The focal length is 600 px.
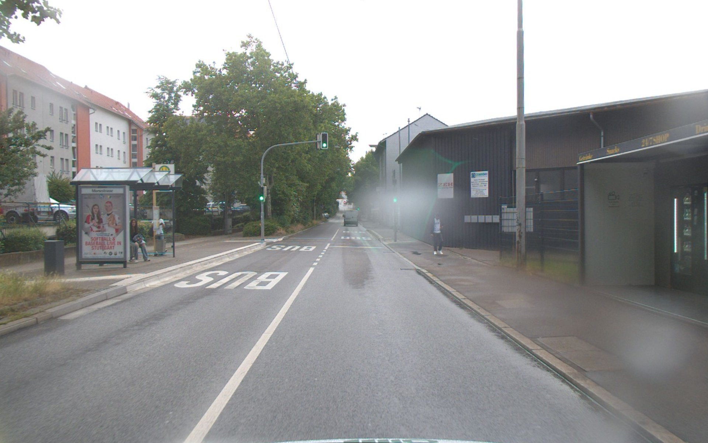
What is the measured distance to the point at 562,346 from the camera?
6.93m

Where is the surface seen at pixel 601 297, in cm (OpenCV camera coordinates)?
(427, 134, 1050)

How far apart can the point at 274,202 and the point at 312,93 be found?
383 inches

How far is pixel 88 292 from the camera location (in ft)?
35.3

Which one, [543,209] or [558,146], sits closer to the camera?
[543,209]

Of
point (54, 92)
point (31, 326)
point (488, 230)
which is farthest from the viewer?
point (54, 92)

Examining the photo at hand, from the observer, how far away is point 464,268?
1771 cm

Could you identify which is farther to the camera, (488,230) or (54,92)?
(54,92)

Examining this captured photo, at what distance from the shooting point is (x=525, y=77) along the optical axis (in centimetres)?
1567

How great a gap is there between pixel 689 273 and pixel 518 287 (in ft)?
10.7

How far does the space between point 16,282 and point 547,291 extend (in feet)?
30.6

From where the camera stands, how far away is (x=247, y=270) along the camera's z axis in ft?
56.5

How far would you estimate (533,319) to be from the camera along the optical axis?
8.76 m

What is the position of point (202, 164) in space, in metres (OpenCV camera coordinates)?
(-12.04, -3.92, 45.56)

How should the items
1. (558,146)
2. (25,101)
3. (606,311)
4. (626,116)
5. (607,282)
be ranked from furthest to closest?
1. (25,101)
2. (558,146)
3. (626,116)
4. (607,282)
5. (606,311)

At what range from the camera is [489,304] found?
10.4 m

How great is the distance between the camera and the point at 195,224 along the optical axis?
48462 millimetres

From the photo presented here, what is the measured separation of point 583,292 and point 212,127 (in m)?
34.5

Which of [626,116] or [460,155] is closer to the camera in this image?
[626,116]

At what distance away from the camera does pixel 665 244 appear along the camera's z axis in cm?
1154

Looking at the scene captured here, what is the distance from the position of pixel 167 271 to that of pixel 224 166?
28.4m

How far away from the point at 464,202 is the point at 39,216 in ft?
63.6

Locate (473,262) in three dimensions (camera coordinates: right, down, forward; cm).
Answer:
(393, 147, 2067)
